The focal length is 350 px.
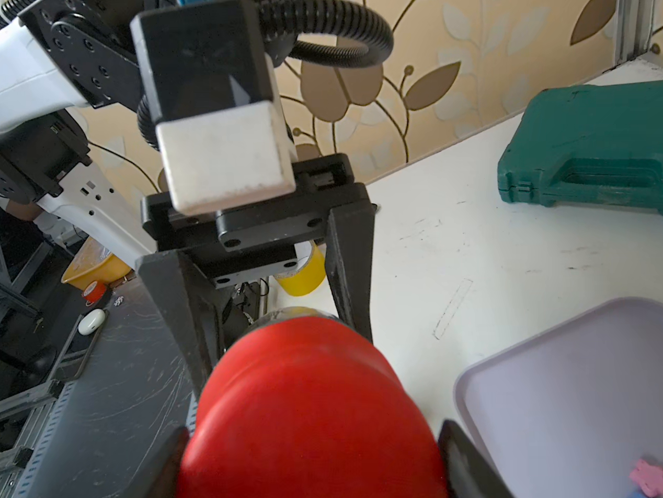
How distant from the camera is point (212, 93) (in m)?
0.085

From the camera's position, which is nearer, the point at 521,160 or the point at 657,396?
the point at 657,396

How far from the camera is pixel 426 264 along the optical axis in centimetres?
52.1

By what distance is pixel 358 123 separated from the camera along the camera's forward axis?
702mm

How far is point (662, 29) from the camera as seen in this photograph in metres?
0.614

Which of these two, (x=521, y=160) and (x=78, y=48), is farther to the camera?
(x=521, y=160)

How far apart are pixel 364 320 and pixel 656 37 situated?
0.799 meters

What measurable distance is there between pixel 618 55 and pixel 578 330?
55.2 centimetres

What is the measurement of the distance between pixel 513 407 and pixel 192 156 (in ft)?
1.277

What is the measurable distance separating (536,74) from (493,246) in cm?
38.2

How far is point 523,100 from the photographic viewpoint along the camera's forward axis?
705mm

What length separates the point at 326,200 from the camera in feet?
0.507

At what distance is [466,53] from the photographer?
0.642 meters

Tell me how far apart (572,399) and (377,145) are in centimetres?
52.1

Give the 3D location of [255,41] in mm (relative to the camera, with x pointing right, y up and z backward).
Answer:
(-19, 49, -88)

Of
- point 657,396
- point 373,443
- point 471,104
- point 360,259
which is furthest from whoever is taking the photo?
point 471,104

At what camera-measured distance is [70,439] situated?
0.617 meters

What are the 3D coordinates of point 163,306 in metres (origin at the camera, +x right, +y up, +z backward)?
(-0.073, -0.023, -0.146)

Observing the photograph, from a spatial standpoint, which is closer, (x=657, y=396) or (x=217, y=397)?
(x=217, y=397)

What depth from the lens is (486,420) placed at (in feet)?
1.204

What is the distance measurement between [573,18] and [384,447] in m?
0.786

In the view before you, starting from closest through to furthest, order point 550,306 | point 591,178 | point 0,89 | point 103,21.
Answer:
point 103,21 → point 0,89 → point 550,306 → point 591,178

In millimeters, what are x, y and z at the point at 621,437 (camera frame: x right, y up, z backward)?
(243, -148, -318)
